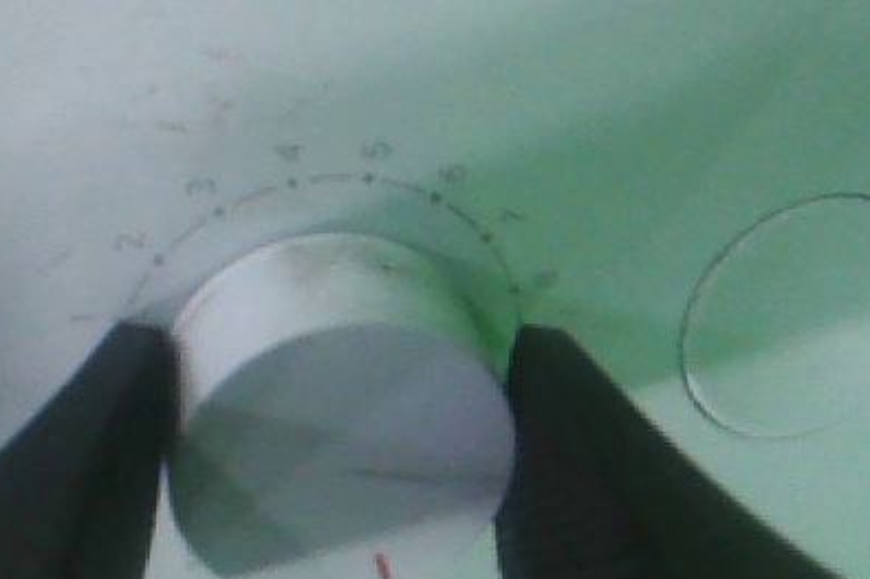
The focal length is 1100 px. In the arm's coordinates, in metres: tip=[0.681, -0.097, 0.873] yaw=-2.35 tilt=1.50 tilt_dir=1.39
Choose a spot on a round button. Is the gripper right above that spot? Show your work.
Round button: pixel (811, 313)
Going straight down, the gripper lands at: (333, 419)
Offset right in the picture ~ -0.009 m, ignoring height (the point only appears right of the landing spot because of the viewpoint)
Offset up in the picture ~ -0.002 m
Picture right, in the arm's axes = (cos(yaw), sin(yaw)) = (cos(-2.35), sin(-2.35)) = (-0.703, -0.711)
Picture up, in the arm's axes = (-sin(yaw), cos(yaw)) = (0.711, -0.703)
Move = offset right * picture right + offset up * picture up = -0.009 * (-0.703, -0.711) + (-0.002) * (0.711, -0.703) = (0.005, 0.008) m
Target = tip + move = (0.681, -0.097) + (0.005, 0.008) = (0.686, -0.089) m
Distance to move = sqrt(0.005**2 + 0.008**2) = 0.009 m
Lined up (within 0.02 m)? 0.009 < 0.02, so yes
